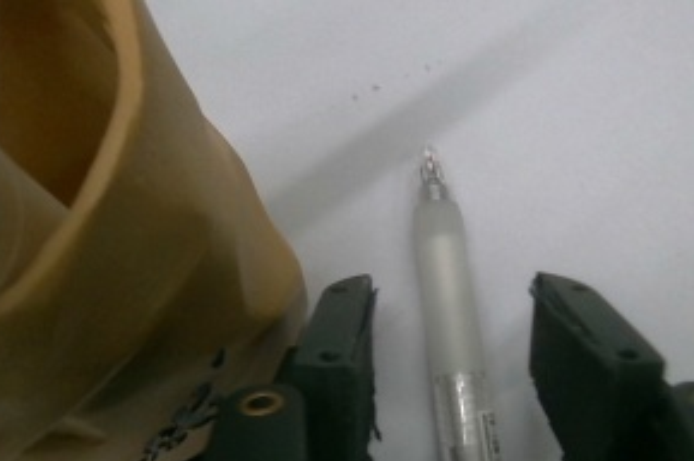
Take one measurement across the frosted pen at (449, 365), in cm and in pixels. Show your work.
Real size ~ 1.2 cm
Edges: (427, 368), (482, 361)
Size in pixels = sqrt((482 - 427)**2 + (368 - 361)**2) = 55 px
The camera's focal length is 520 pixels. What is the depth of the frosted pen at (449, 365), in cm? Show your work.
Depth = focal length * real size / size in pixels = 520 * 1.2 / 55 = 11.3 cm
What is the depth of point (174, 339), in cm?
6.5
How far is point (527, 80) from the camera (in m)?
0.137
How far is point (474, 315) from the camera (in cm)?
11.7
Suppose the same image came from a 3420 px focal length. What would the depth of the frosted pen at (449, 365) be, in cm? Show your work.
Depth = focal length * real size / size in pixels = 3420 * 1.2 / 55 = 74.6 cm
